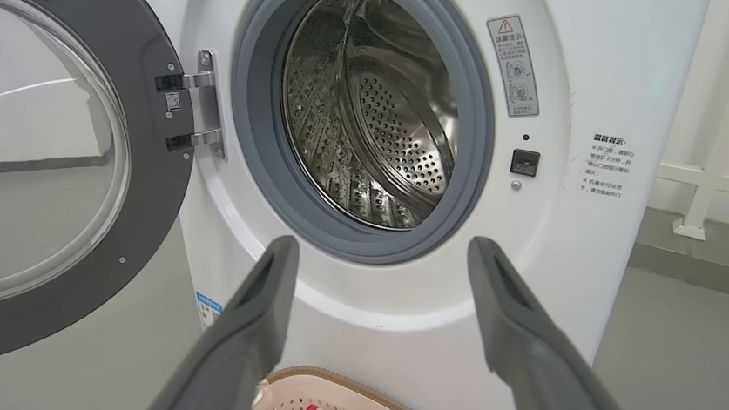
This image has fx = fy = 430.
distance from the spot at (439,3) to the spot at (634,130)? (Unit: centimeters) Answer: 18.6
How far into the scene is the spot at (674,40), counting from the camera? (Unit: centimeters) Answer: 27.6
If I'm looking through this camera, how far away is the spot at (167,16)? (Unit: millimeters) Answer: 538
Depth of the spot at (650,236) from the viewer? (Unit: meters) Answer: 1.101
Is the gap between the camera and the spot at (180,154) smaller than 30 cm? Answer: No.
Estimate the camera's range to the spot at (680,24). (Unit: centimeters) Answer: 27.1
